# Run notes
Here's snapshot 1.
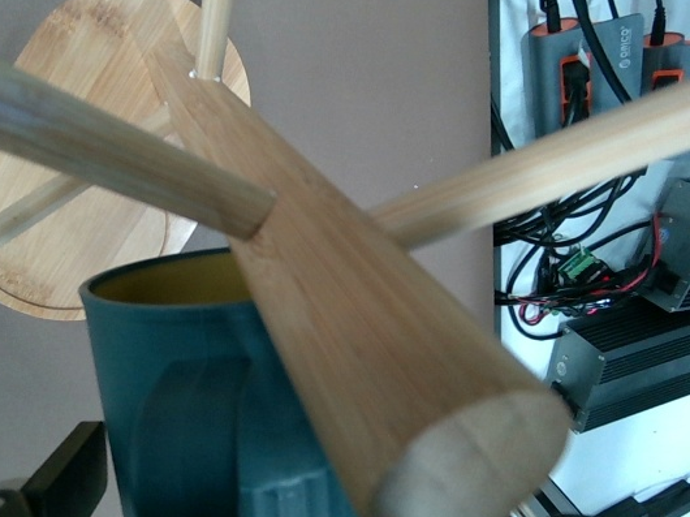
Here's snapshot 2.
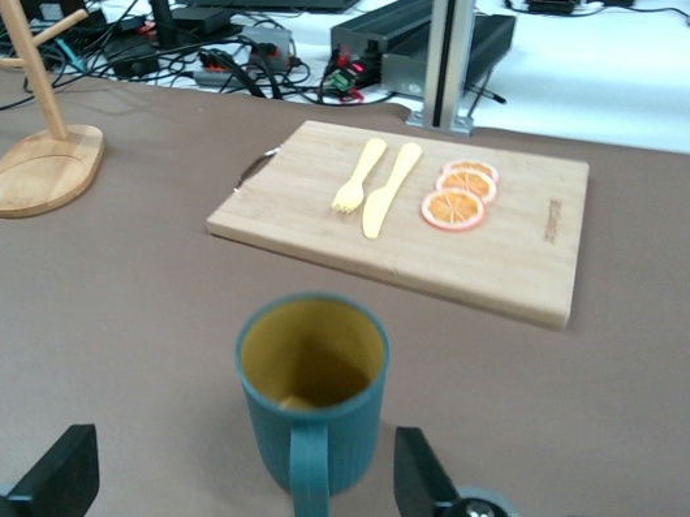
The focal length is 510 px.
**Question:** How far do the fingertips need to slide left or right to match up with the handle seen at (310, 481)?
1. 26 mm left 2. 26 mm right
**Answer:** 2.

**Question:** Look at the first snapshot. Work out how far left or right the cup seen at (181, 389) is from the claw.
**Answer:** 8 mm left

